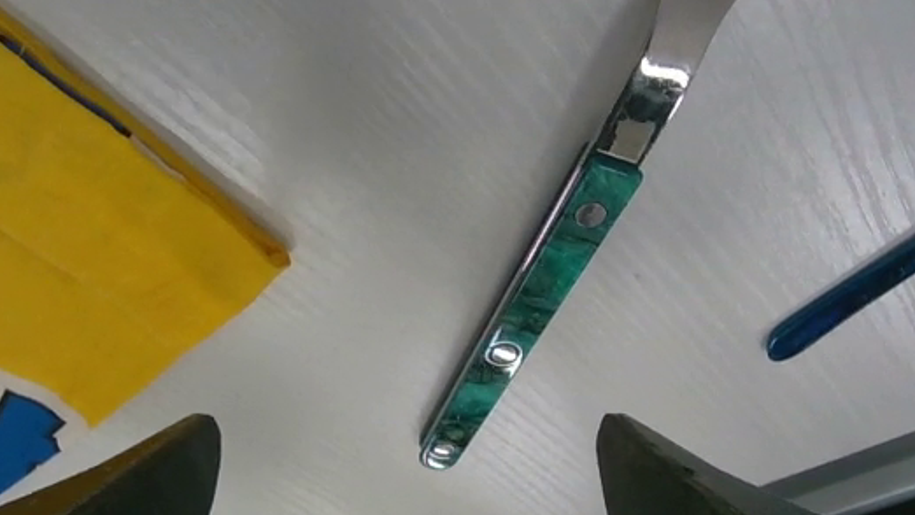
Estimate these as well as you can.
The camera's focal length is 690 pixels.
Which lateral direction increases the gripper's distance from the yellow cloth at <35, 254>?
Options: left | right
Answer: right
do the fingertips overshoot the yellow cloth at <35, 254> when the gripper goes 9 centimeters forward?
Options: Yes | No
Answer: Yes
